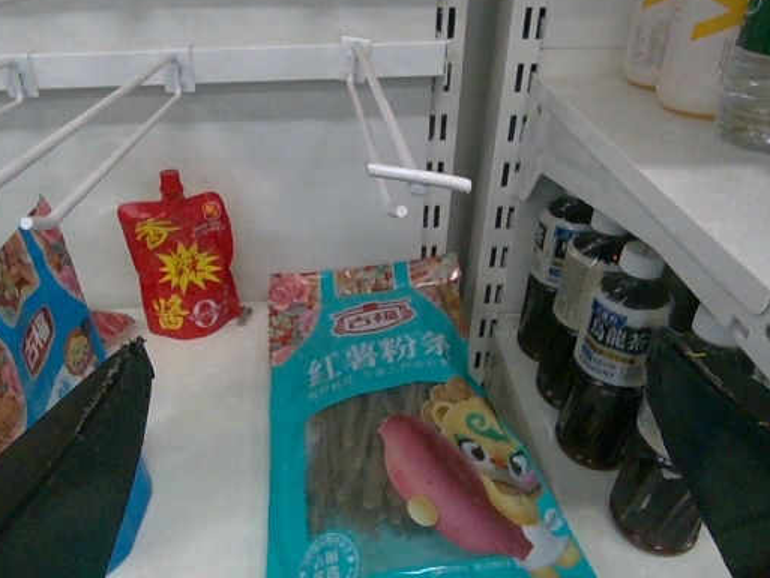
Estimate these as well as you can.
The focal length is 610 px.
What planar nudge makes the fingers point straight at the teal noodle bag at [403, 476]? Measure in inches. Roughly is fine.
right by 1 inch and down by 11 inches
How far must the jaws travel forward to reach the level of the teal noodle bag at [403, 476]? Measure in inches. Roughly is fine.
approximately 7 inches
